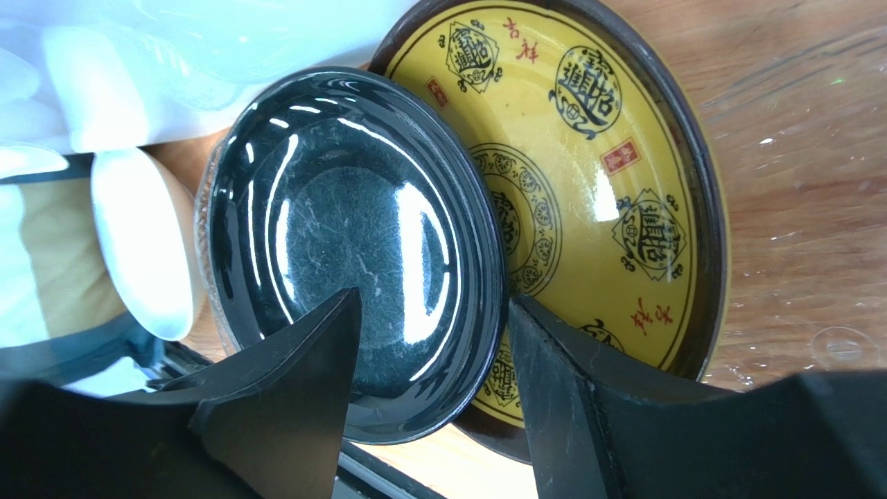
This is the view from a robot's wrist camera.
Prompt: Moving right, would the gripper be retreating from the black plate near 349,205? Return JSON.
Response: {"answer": true}

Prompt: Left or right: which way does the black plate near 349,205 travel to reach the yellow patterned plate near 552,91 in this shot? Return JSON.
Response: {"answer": "right"}

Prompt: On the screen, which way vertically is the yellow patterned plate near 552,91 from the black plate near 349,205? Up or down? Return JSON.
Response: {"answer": "up"}

